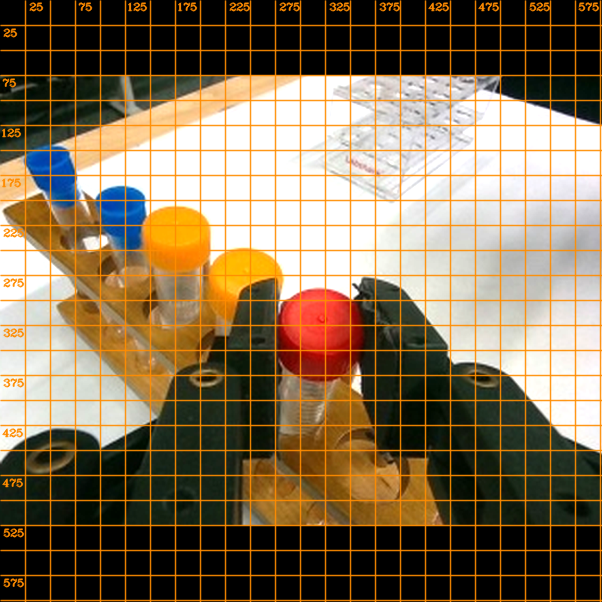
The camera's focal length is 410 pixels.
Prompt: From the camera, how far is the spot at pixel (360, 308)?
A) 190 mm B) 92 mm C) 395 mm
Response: B

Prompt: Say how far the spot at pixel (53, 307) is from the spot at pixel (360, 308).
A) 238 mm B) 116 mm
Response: A

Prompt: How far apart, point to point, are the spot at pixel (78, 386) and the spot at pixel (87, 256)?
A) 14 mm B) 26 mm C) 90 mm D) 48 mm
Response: C

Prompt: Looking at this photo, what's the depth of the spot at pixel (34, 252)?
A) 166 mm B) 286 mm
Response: B

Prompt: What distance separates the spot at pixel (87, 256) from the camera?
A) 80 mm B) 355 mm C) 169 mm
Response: C

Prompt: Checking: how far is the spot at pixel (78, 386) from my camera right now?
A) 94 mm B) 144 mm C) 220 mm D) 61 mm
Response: C

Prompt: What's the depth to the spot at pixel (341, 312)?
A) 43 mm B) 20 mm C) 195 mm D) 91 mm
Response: D

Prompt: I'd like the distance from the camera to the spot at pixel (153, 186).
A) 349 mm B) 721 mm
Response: A

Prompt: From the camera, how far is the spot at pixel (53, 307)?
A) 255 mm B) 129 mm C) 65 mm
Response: A

